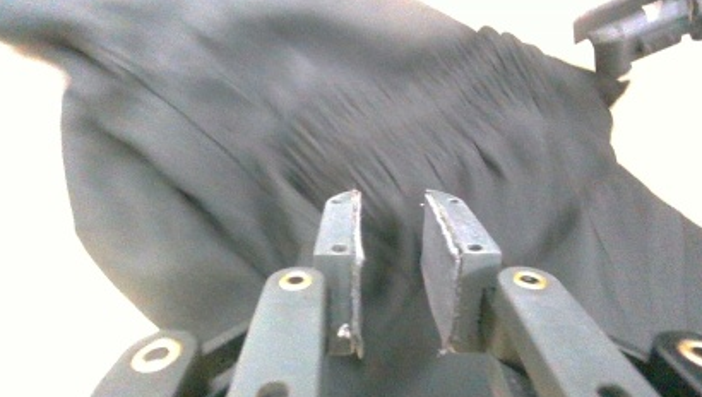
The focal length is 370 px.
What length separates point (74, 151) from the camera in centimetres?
16.6

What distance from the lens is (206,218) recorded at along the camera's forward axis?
16.3 cm

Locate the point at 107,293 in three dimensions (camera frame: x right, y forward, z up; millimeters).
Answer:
(-90, 138, -35)

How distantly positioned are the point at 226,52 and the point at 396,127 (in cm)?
10.2

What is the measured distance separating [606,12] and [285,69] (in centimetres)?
20.8

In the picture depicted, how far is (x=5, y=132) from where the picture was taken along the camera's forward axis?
177 millimetres

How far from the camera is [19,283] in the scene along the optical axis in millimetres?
150

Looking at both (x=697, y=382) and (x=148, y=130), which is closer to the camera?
(x=697, y=382)

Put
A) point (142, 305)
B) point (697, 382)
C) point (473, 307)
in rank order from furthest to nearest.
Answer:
point (142, 305) → point (473, 307) → point (697, 382)

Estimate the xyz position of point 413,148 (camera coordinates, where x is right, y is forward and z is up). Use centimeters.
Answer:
(3.5, 20.8, 2.8)

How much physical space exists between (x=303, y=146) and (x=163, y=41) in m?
0.093

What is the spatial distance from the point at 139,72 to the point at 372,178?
126 millimetres

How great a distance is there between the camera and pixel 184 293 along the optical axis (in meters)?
0.133

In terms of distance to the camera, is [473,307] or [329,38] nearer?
[473,307]

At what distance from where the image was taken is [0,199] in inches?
6.53

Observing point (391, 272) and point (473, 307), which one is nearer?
point (473, 307)

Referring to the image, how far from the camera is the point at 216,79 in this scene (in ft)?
0.635

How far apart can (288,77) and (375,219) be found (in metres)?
0.095

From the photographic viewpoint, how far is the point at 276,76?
0.206 meters

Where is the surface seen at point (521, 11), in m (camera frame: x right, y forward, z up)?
(0.169, 0.363, 0.186)

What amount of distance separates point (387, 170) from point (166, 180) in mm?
105

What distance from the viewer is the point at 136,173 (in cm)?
16.4

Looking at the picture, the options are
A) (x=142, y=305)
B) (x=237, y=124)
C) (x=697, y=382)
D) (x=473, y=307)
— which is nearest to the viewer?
(x=697, y=382)
